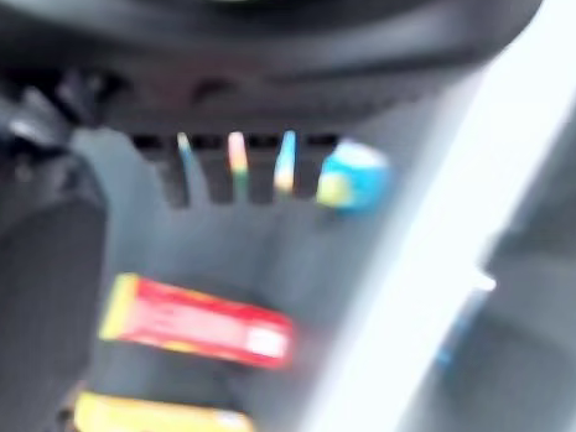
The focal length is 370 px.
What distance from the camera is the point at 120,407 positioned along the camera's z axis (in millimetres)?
337

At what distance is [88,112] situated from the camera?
6.4 cm

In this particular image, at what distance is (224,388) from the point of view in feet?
1.494

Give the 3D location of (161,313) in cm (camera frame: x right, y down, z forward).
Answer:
(-11.3, 8.7, 32.3)

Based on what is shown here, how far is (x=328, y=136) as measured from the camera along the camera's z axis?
10.8 centimetres

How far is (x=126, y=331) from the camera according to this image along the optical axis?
1.020 ft

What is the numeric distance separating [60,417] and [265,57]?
95 mm

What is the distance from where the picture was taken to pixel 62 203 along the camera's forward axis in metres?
0.066

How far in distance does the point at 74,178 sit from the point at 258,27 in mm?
45

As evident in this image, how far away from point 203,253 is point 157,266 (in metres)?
0.055

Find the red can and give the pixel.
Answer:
(198, 323)

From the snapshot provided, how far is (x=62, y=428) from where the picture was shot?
91 mm

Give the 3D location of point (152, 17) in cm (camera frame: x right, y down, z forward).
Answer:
(-1.7, -2.5, 4.6)

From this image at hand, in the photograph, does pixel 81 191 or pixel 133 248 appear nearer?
pixel 81 191

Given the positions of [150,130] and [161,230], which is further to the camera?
[161,230]

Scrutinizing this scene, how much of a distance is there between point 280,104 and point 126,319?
0.979 ft

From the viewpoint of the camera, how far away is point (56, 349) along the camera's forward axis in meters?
0.076

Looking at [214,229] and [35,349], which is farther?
[214,229]
